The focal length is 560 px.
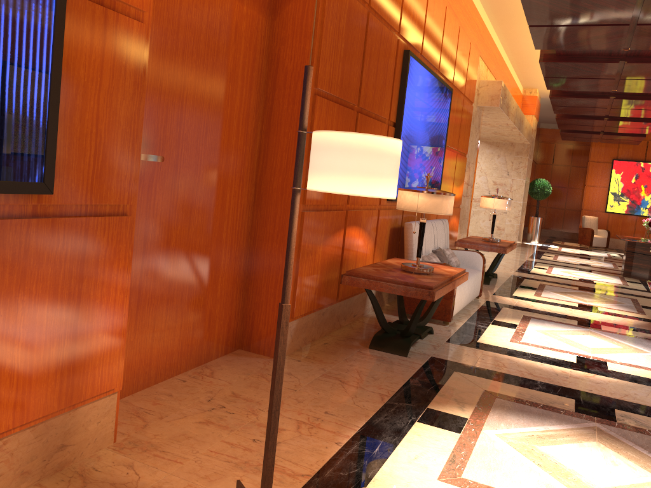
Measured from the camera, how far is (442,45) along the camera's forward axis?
263 inches

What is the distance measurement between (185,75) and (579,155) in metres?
20.2

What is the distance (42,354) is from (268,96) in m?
2.37

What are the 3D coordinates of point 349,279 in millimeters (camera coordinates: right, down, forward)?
(179, 433, 4220)

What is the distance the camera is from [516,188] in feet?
49.1

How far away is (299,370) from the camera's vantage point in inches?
148

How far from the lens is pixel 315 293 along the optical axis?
424 cm

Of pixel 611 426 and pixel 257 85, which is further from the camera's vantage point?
pixel 257 85

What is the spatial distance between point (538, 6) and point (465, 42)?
6.28ft

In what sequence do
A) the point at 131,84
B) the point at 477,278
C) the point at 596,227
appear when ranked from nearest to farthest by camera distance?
the point at 131,84 → the point at 477,278 → the point at 596,227

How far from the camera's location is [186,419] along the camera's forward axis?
9.37ft

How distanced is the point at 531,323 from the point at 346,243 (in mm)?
2510

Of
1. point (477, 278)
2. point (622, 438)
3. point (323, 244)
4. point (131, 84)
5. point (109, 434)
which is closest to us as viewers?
point (131, 84)

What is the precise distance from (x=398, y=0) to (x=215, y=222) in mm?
2828

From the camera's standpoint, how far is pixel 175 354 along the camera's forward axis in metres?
3.39

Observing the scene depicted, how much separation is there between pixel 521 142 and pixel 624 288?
6.05 metres

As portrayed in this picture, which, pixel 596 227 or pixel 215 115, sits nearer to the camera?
pixel 215 115

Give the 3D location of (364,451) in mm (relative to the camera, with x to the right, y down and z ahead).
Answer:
(188, 1108, 2712)

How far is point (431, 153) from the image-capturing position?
21.7 feet

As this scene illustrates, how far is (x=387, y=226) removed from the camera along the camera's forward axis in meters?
5.63

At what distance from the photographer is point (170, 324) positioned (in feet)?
10.9

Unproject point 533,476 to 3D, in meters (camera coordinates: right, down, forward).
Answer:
(0.98, 1.20, 2.64)

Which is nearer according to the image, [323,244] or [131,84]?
[131,84]
